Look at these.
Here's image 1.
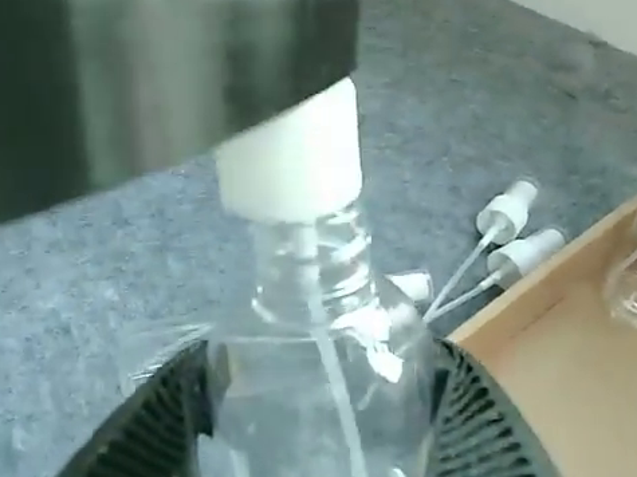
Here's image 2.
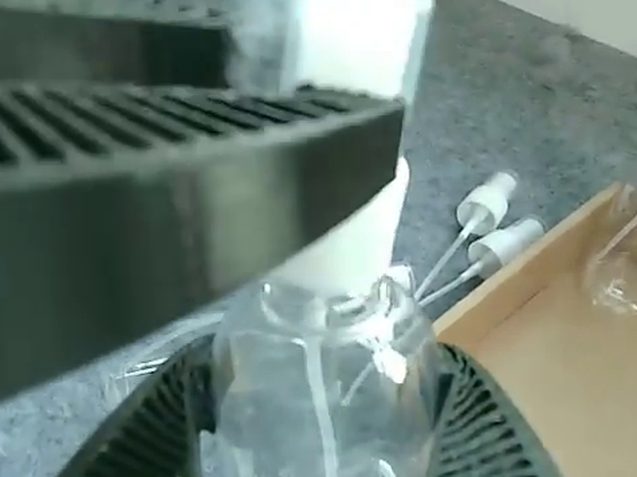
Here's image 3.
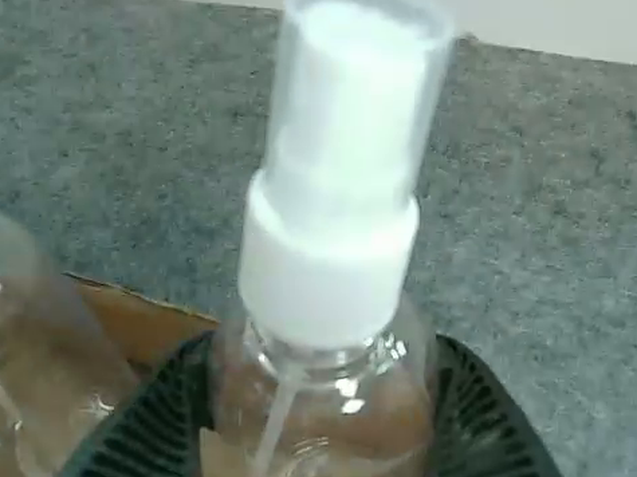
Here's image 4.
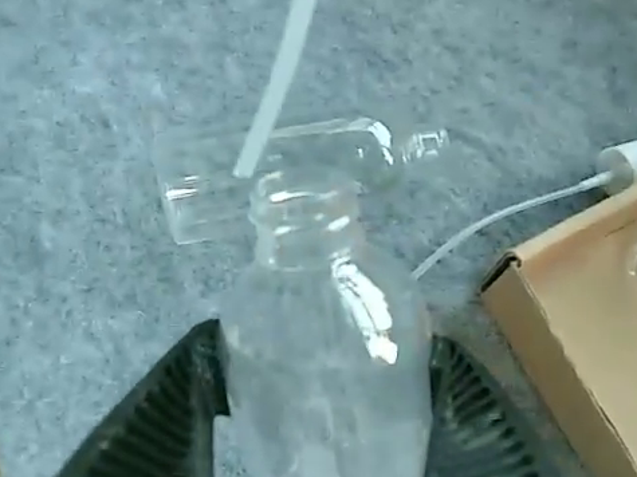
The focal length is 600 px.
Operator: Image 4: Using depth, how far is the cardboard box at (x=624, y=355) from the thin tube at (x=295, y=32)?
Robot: Around 7.7 inches.
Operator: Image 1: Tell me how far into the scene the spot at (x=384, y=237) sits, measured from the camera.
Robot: The spot at (x=384, y=237) sits about 12.9 inches away.
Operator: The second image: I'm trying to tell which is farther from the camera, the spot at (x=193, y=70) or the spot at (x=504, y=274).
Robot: Looks like the spot at (x=504, y=274).
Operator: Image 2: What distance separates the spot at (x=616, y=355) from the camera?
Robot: I'd say 10.7 inches.
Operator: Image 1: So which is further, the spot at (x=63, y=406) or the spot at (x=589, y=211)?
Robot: Farther: the spot at (x=589, y=211)
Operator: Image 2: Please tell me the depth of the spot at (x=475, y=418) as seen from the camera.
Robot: Estimated at 3.7 inches.
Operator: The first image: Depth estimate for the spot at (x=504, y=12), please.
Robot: Maybe 18.8 inches.
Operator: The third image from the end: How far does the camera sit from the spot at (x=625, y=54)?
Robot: 16.9 inches from the camera.
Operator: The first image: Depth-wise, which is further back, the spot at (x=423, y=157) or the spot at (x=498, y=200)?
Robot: That's the spot at (x=423, y=157).
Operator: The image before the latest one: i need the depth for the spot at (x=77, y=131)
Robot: It's about 9.8 inches away.
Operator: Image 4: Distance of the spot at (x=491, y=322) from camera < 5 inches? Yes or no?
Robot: no
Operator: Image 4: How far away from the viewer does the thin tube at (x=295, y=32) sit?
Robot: The camera is 11.0 inches from the thin tube at (x=295, y=32).
